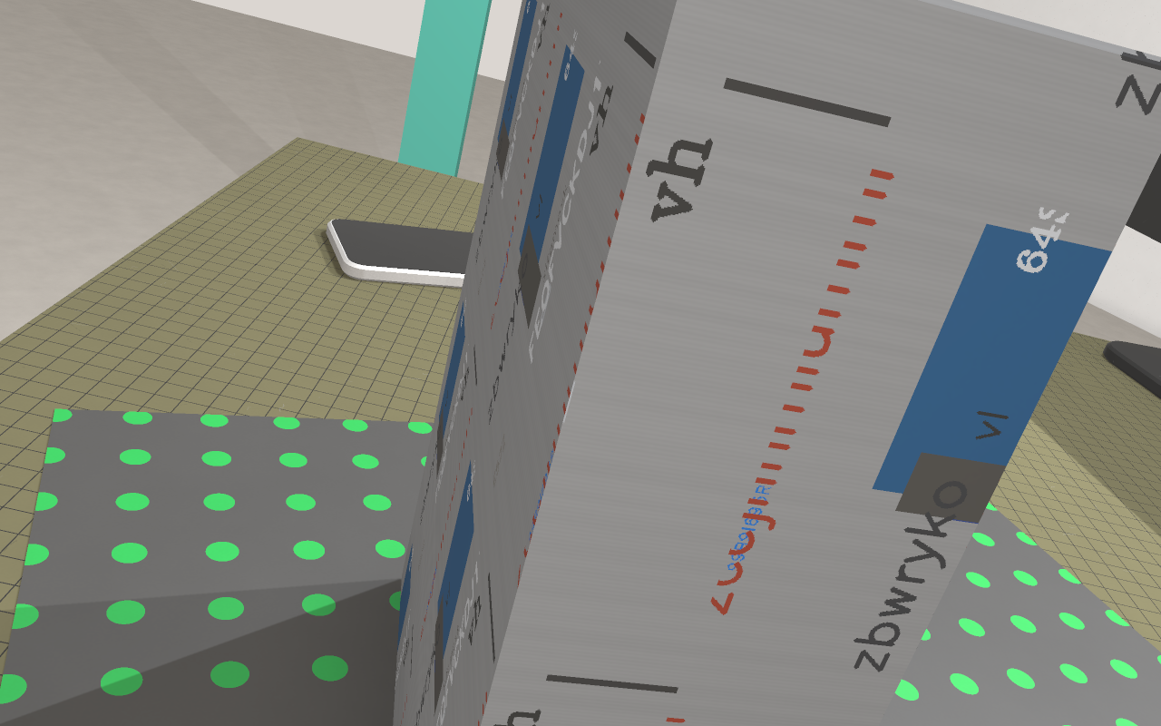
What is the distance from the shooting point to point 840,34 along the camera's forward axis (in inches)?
3.81

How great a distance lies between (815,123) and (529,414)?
5.5 cm

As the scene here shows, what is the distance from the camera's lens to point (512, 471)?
139 millimetres

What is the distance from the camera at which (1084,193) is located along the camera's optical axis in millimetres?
108

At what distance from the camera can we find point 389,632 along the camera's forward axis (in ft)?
0.932

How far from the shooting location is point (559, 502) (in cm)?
11.7

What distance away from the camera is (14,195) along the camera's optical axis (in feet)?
6.706

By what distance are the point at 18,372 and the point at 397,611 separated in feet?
0.578

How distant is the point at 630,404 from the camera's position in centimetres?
11.2

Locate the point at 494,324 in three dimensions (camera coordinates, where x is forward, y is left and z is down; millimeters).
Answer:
(186, 16, -7)

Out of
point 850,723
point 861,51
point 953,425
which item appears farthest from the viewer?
point 850,723

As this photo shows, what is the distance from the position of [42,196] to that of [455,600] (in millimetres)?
2230

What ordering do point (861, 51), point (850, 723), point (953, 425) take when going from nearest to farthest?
point (861, 51), point (953, 425), point (850, 723)

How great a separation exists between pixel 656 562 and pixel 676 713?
2.6 cm

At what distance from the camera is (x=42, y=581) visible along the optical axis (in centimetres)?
26.9

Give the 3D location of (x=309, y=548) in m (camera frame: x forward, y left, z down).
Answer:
(0.309, 0.084, 0.058)

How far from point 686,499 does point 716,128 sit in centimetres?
4.4

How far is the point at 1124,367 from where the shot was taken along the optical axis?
2.261 ft

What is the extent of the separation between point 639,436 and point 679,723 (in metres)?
0.046

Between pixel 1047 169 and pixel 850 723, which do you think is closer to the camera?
pixel 1047 169

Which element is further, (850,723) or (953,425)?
(850,723)

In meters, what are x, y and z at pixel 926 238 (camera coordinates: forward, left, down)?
(0.108, -0.037, -0.014)

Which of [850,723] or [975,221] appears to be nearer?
[975,221]
